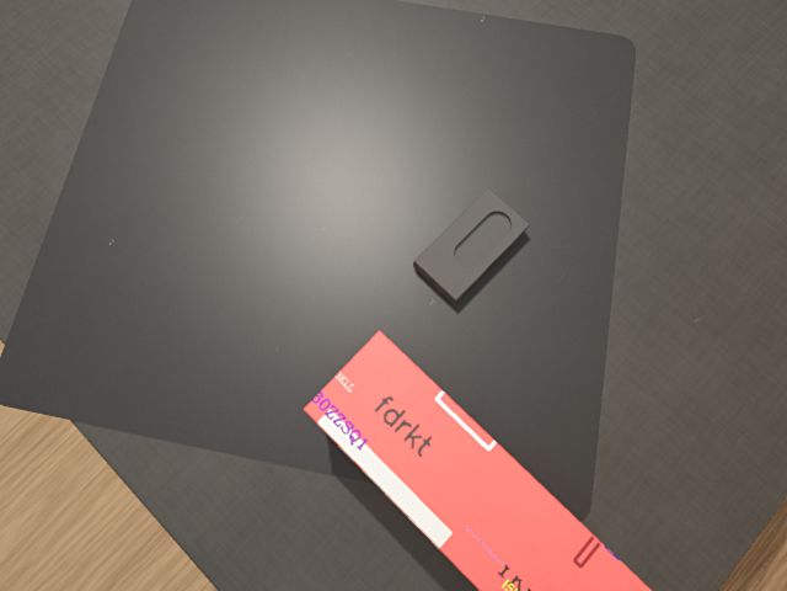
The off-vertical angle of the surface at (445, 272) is 90°.
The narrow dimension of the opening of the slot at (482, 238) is 0.019 metres.
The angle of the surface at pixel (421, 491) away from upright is 90°.
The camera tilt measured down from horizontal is 78°.
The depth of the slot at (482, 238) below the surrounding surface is 0.003 metres.
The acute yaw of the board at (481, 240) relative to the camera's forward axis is 48°.
